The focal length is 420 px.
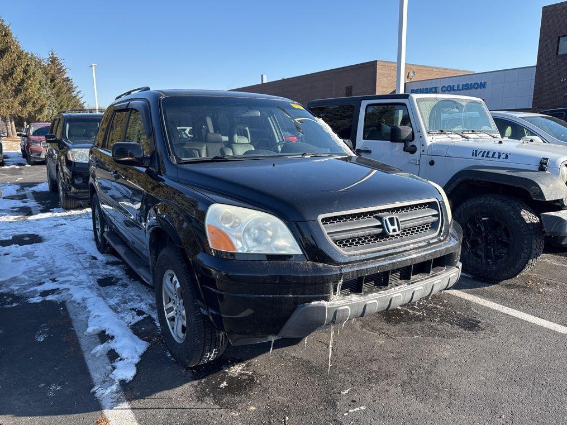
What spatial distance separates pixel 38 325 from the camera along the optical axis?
357cm

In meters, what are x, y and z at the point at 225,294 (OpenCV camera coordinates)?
(-0.32, 0.45, 2.31)

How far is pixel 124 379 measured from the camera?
280cm

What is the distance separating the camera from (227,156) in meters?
3.36

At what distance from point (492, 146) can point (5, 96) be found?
126 feet

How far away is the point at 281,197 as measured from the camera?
248 cm

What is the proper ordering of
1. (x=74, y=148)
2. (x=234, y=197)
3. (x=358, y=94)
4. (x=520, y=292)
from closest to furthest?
(x=234, y=197)
(x=520, y=292)
(x=74, y=148)
(x=358, y=94)

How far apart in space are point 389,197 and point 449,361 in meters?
1.32

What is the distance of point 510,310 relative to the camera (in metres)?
3.90

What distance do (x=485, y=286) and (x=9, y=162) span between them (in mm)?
21646

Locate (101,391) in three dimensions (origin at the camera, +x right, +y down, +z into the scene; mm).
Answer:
(-1161, 1143, 2679)

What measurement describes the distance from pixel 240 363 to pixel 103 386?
91 cm

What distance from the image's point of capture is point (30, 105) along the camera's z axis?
3563cm

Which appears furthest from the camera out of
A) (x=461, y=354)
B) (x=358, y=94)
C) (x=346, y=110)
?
(x=358, y=94)

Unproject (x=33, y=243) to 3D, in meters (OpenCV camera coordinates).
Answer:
(-3.55, 0.45, 5.98)

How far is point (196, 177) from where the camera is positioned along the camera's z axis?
2857 millimetres

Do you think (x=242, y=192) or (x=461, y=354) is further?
(x=461, y=354)

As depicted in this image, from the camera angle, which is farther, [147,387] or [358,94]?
[358,94]

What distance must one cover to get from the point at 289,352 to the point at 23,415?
1.72 m

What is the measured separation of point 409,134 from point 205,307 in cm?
378

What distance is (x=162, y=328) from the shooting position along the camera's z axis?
310cm

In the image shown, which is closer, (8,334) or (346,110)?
(8,334)

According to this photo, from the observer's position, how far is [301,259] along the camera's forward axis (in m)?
2.36
